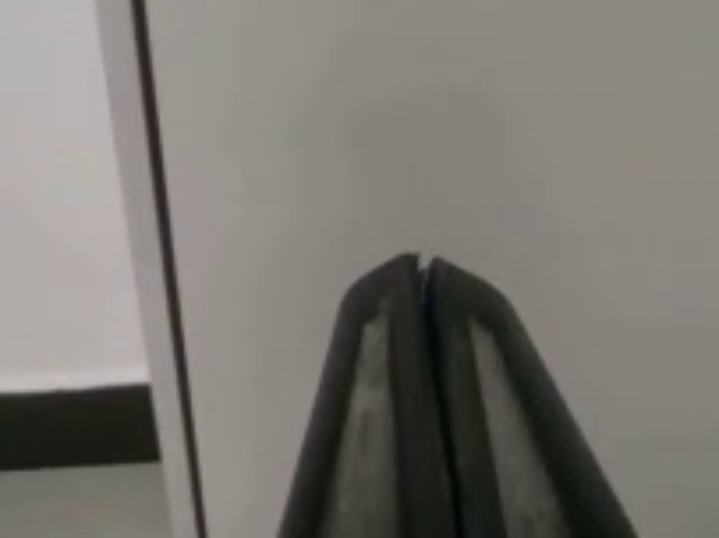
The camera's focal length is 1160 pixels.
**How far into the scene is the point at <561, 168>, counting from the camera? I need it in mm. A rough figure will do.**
331 mm

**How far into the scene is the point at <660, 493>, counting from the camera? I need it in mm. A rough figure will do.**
442 mm

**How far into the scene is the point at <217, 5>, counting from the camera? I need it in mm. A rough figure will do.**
282 mm

